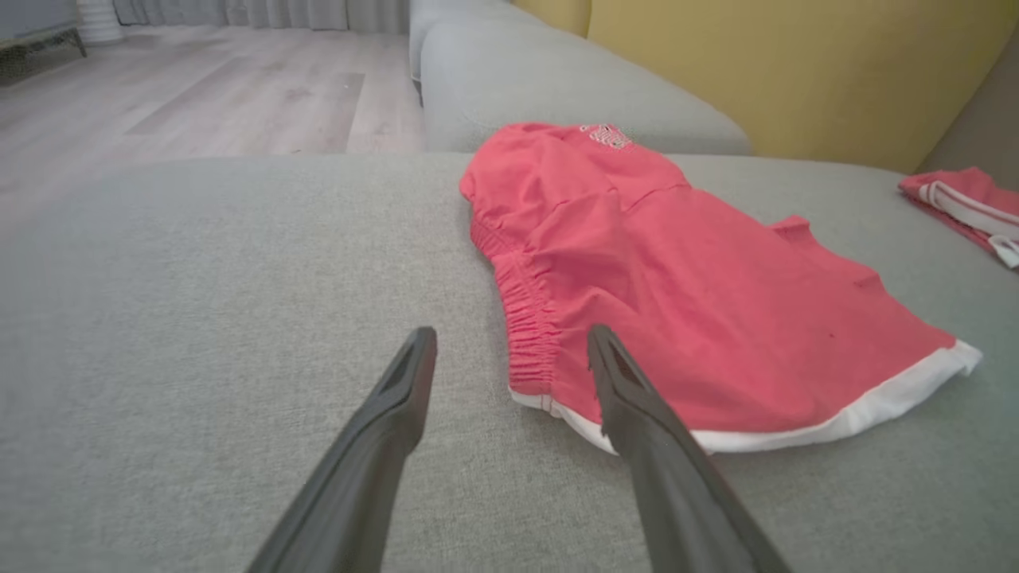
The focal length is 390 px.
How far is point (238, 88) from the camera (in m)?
1.664
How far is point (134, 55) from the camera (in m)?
2.001
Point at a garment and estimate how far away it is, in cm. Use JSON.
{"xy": [685, 294], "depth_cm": 21.6}
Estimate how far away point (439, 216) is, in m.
0.279
